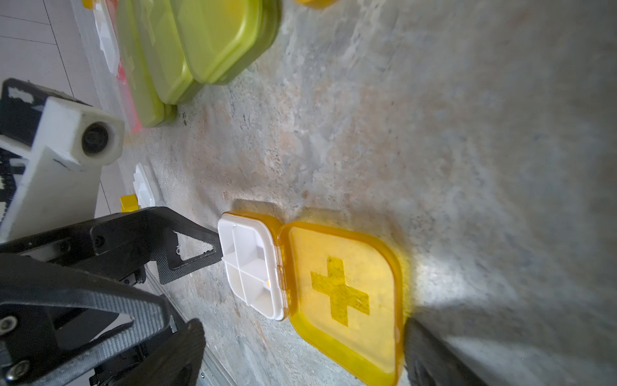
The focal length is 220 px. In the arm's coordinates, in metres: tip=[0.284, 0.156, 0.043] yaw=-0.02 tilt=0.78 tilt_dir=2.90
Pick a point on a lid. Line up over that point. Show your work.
Lid: pixel (176, 86)
Spot straight below the gripper: (341, 291)
Gap right in the picture ≈ -0.135 m
Gap up in the picture ≈ 0.105 m
Picture right, in the arm's axes = (cos(yaw), sin(yaw)) = (cos(-0.02), sin(-0.02)) = (1.000, -0.020)
Picture up, in the arm's axes = (-sin(yaw), cos(yaw)) = (0.020, 1.000)
Move = gap right * picture right + gap up * picture up = -0.135 * (1.000, -0.020) + 0.105 * (0.020, 1.000) = (-0.133, 0.108) m
Goal = tip + move = (0.284, 0.156) + (-0.133, 0.108) = (0.151, 0.264) m
Distance to move = sqrt((-0.133)^2 + 0.108^2) = 0.171 m
Lined up to begin with (within 0.02 m)? 0.171 >= 0.02, so no
